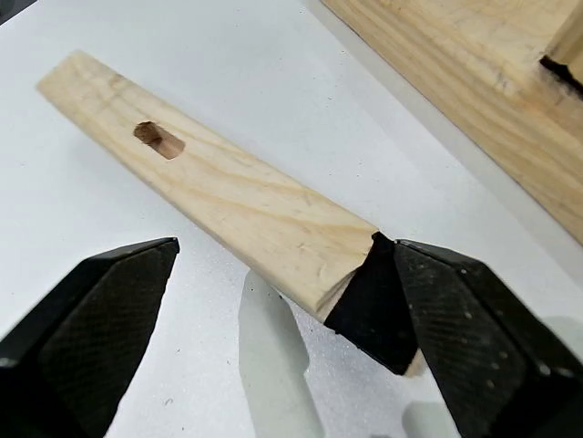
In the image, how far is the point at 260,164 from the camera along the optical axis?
0.119m

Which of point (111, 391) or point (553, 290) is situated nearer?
point (111, 391)

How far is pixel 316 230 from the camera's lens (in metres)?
0.101

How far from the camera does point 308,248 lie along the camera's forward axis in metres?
0.098

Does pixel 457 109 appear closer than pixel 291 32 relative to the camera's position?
Yes

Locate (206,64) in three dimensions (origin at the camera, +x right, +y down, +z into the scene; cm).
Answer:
(-5.8, -11.5, 19.0)

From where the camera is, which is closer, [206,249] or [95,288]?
[95,288]

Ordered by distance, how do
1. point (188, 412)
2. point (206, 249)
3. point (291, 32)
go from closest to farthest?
point (188, 412) < point (206, 249) < point (291, 32)

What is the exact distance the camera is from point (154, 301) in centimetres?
8.3

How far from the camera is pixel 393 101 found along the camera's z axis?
139 mm

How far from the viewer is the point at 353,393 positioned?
97 mm

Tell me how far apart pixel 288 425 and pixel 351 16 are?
0.209 meters

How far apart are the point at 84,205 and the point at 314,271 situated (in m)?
0.156

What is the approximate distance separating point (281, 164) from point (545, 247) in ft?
0.369

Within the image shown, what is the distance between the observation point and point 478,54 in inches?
4.17

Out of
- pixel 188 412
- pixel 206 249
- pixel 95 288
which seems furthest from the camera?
pixel 206 249

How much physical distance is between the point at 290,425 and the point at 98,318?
7.5 centimetres

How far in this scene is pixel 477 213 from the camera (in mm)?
109

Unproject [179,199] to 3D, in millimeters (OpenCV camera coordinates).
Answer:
(-47, -14, 118)

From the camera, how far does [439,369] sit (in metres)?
0.069

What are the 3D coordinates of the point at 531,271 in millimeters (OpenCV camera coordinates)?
(84, 13, 97)

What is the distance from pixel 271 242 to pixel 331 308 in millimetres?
32
